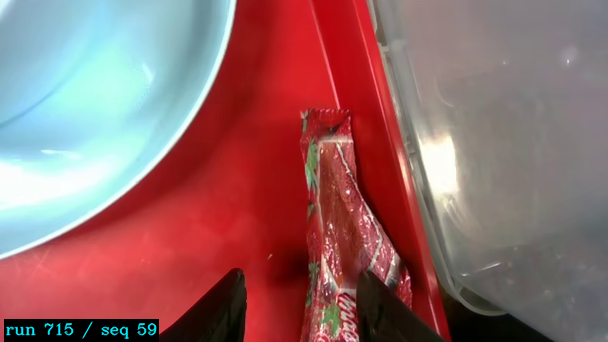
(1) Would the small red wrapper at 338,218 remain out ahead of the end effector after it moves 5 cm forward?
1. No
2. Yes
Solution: 1
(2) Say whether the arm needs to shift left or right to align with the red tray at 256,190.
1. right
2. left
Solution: 2
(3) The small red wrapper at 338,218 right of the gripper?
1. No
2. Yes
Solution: 2
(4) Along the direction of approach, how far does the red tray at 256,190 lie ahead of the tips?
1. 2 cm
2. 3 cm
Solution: 2
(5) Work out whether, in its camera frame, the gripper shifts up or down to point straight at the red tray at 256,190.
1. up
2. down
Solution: 1
